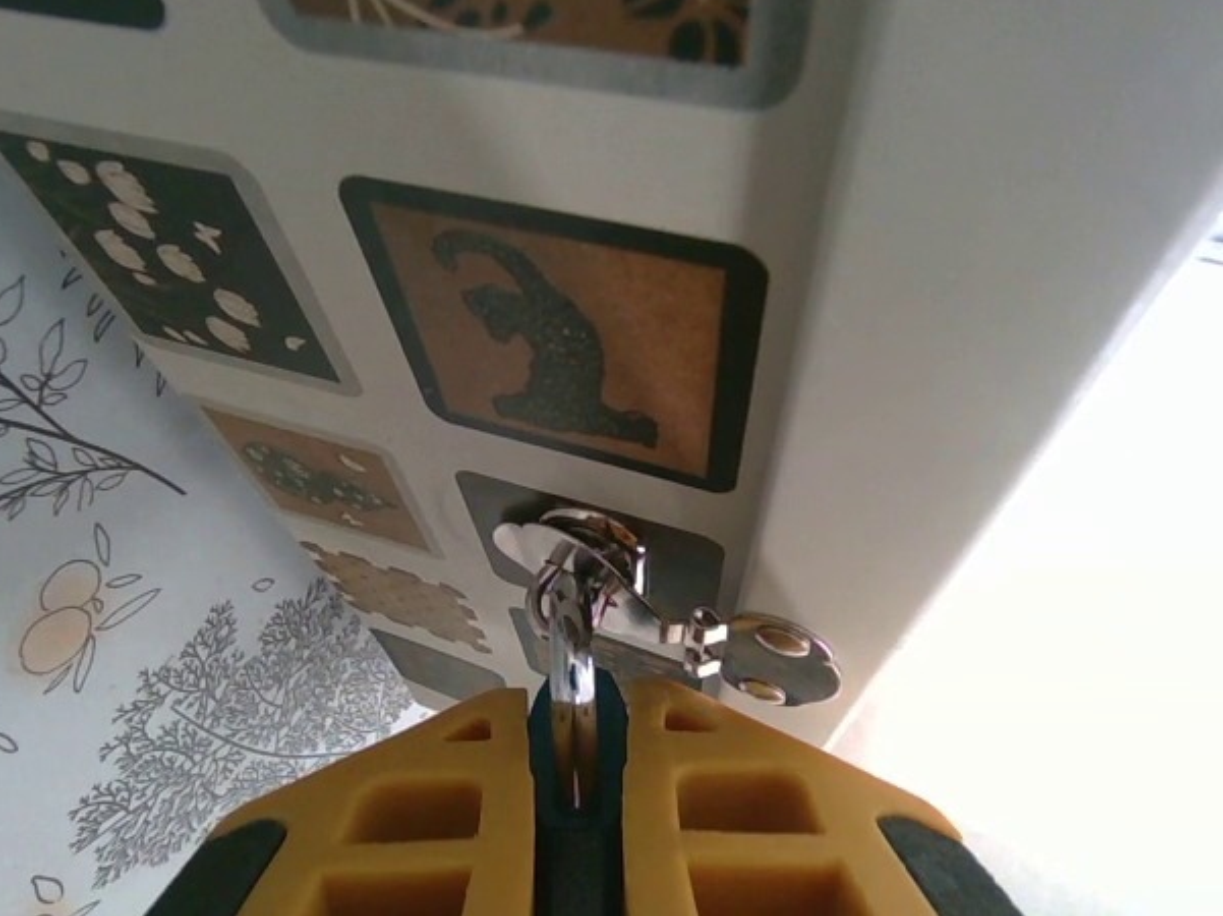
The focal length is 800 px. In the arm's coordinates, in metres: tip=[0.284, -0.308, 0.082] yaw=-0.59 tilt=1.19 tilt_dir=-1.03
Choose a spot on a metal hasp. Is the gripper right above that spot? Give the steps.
Metal hasp: at (587, 562)
Spot straight below the gripper: (130, 534)
Offset right in the image ≈ 0.009 m
Offset up in the image ≈ 0.021 m (measured parallel to the ground, though from here the point appears below the landing spot)
Image right, in the arm's axes = (cos(yaw), sin(yaw)) = (cos(-0.59), sin(-0.59)) = (0.831, -0.556)
Image up, in the arm's axes = (-sin(yaw), cos(yaw)) = (0.556, 0.831)
Move = offset right * image right + offset up * image up = 0.009 * (0.831, -0.556) + 0.021 * (0.556, 0.831) = (0.019, 0.012) m
New position = tip + move = (0.284, -0.308) + (0.019, 0.012) = (0.303, -0.296) m
Length of the move = sqrt(0.019^2 + 0.012^2) = 0.022 m
Lined up (within 0.02 m)? 0.022 >= 0.02, so no
